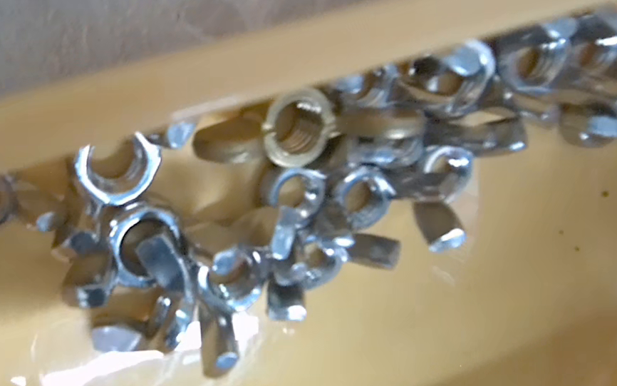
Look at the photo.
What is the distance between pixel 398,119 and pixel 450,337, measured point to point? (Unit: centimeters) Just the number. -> 7.9
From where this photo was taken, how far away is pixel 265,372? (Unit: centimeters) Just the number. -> 13.7
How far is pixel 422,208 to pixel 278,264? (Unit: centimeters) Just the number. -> 4.1
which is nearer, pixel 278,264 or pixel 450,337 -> pixel 278,264
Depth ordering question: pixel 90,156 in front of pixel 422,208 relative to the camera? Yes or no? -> Yes.
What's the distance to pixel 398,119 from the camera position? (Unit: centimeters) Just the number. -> 10.9
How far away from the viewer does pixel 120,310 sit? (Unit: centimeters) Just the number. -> 11.1
